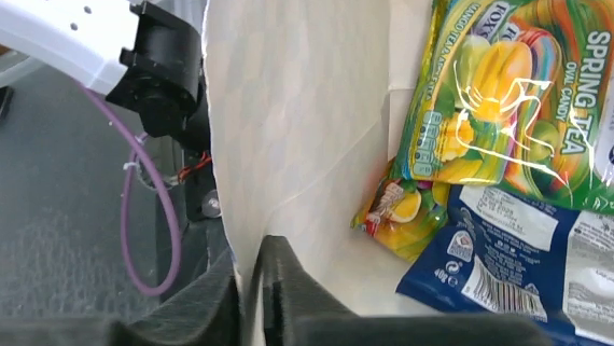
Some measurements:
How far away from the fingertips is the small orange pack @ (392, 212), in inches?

5.8 inches

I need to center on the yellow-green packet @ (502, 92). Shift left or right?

right

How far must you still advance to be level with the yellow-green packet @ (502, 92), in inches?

4.8 inches

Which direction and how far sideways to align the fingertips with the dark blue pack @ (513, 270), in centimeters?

right by 14.1 centimeters

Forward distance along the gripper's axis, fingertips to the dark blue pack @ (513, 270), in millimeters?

34 millimeters

